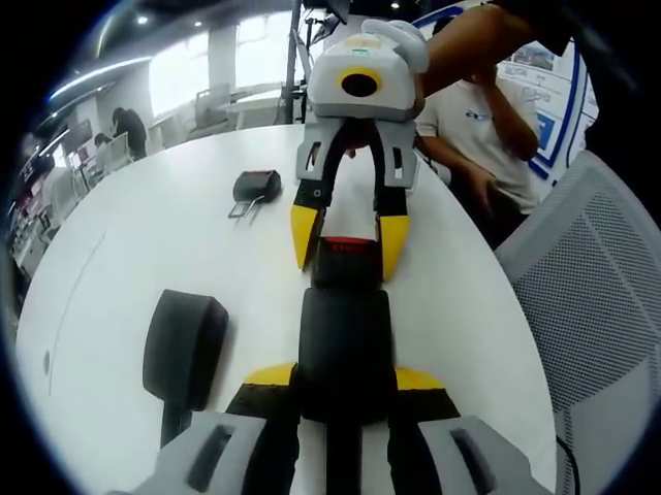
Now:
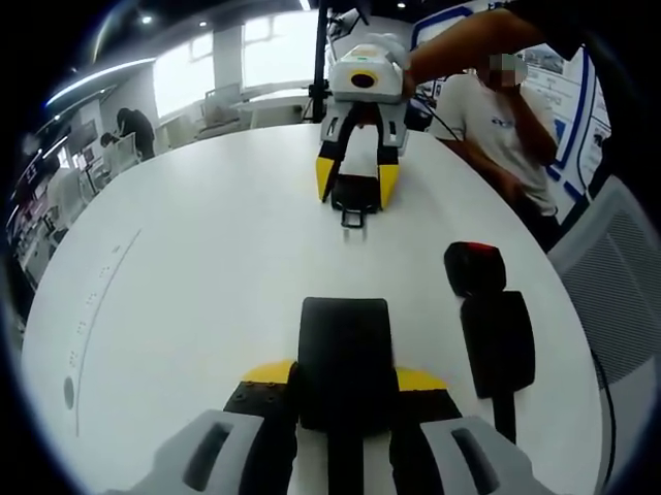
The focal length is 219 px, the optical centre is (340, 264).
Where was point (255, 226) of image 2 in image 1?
[174, 227]
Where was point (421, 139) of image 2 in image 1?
hidden
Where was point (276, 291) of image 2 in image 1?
[167, 280]
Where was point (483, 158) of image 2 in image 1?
[456, 153]
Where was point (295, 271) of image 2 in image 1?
[184, 264]
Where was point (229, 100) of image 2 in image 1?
[219, 101]
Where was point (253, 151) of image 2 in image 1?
[206, 156]
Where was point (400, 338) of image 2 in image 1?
[238, 328]
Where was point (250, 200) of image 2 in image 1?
[181, 204]
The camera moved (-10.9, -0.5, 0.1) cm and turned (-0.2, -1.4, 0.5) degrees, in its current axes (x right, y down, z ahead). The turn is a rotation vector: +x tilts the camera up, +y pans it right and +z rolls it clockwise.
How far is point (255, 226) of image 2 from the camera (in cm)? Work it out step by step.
In image 1: (174, 227)
Lens distortion: too large to triangulate
Estimated depth ≈ 21.1 cm
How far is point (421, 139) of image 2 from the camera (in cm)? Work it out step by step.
In image 1: hidden, so can't triangulate
Estimated depth ≈ 47.4 cm
